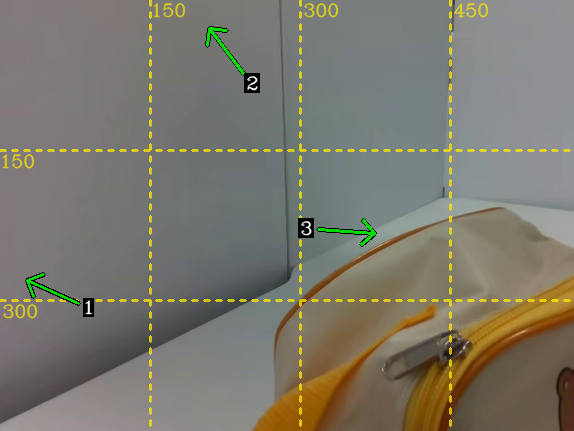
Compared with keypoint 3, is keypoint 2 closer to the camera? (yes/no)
Yes
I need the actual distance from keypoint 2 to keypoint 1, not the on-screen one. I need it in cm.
24.5 cm
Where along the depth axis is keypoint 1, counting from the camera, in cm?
36.8 cm
